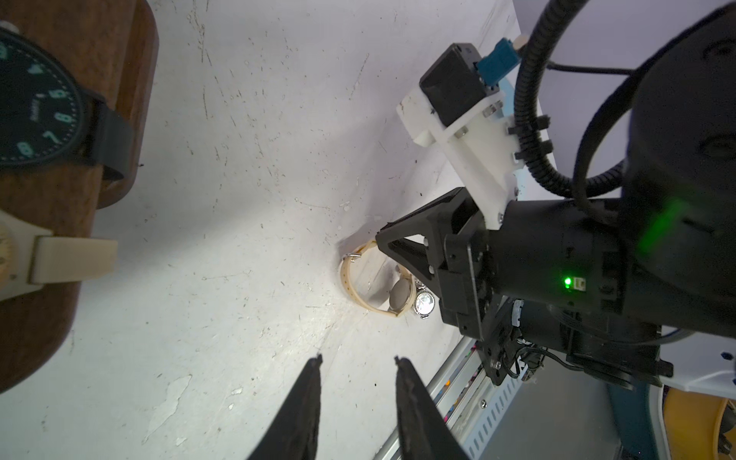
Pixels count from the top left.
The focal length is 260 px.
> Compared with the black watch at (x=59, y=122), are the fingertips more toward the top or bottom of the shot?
Bottom.
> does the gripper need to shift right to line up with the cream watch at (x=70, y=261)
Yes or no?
No.
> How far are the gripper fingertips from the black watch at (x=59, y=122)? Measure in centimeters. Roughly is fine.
13
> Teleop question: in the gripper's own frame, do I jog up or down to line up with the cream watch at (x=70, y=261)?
up
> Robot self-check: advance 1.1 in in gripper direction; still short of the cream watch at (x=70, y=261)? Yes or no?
No.
